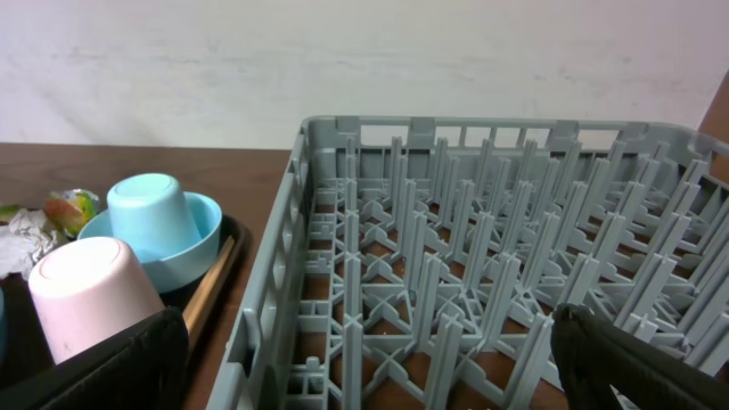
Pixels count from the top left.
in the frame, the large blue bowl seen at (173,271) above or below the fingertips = above
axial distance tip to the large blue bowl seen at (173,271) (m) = 0.19
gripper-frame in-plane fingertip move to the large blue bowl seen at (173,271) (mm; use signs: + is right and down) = (-160, 110)
